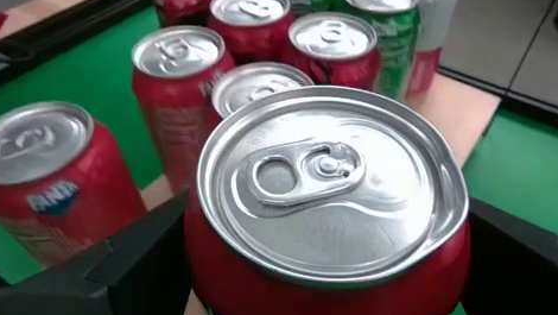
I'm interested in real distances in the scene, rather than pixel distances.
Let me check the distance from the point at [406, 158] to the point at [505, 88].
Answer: Approximately 0.427 m.
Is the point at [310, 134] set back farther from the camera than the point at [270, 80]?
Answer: No.
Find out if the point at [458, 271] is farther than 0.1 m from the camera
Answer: No.
